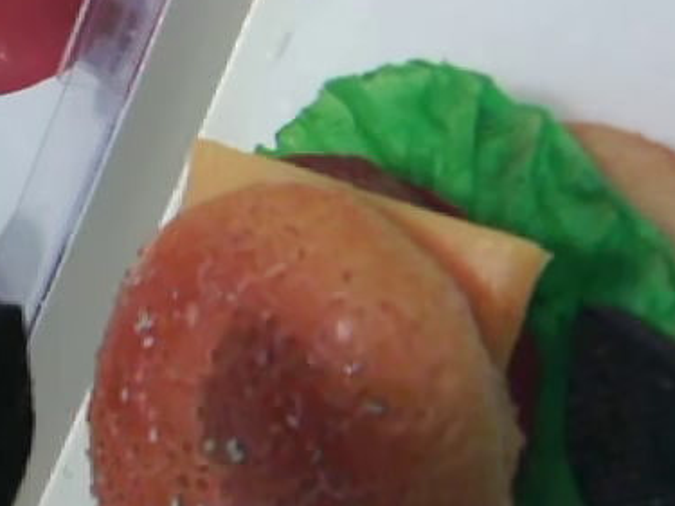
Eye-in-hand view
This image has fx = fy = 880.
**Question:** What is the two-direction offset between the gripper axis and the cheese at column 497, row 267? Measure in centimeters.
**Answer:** right by 3.3; up by 0.2

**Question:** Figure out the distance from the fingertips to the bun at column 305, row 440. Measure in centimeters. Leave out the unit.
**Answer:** 1.6

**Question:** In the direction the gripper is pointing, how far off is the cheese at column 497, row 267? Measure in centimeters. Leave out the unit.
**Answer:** 2.3

